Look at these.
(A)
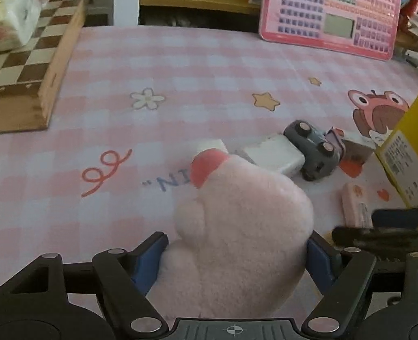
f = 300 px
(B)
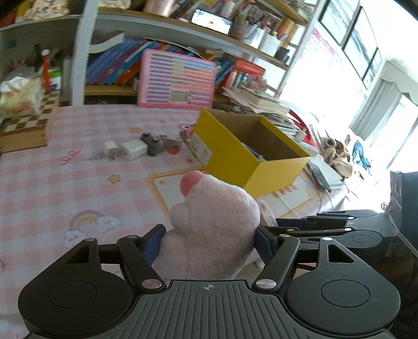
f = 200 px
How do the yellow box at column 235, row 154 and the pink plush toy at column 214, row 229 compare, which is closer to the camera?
pink plush toy

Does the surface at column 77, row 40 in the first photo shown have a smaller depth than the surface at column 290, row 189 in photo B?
Yes.

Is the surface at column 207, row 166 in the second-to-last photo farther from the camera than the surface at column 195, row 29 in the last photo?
No.

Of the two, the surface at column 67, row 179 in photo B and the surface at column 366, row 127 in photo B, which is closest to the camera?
surface at column 67, row 179 in photo B

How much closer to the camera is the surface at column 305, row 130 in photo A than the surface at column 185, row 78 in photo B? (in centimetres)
40.4

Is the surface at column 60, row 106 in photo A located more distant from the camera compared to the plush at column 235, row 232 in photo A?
Yes.

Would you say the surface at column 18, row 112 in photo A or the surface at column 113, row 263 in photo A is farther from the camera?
surface at column 18, row 112 in photo A

